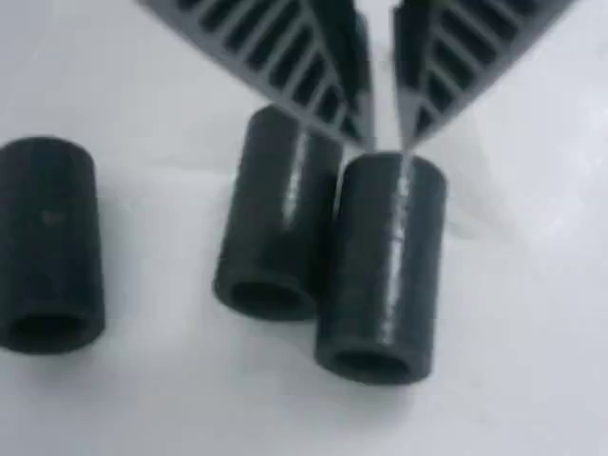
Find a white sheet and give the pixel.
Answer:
[532, 379]

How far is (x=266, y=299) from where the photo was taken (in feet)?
0.622
